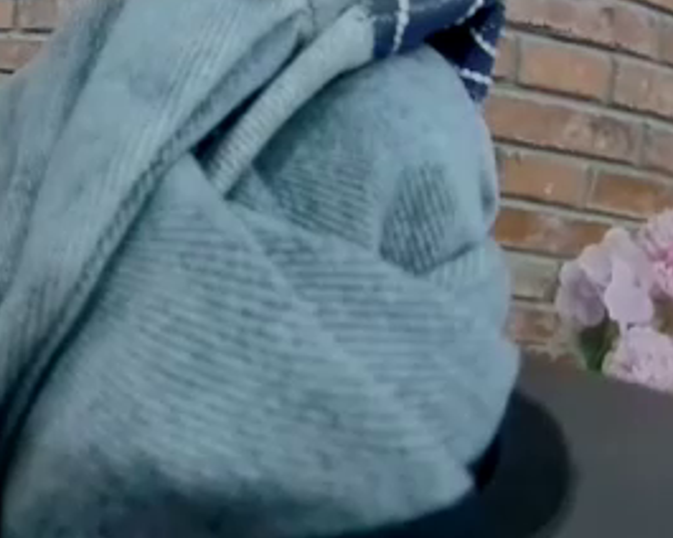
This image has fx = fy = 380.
Work out how far the point at x=537, y=161 is from the camera's viewpoint.
16.4 inches.
what's the real distance the point at x=31, y=41 to the point at x=542, y=128
24.3 inches.
Please identify which of the point at x=336, y=153 and the point at x=90, y=242 is nearest the camera.
The point at x=90, y=242.
Depth reading at the point at x=542, y=128?
15.7 inches.
Would you say the point at x=31, y=41 sits under 30 inches away from the camera? (yes/no)
Yes.
From the camera, how far is the point at x=506, y=34?
13.8 inches.
Roughly how far is the point at x=526, y=290 from the point at x=537, y=161 in the actual scene?
6.2 inches.
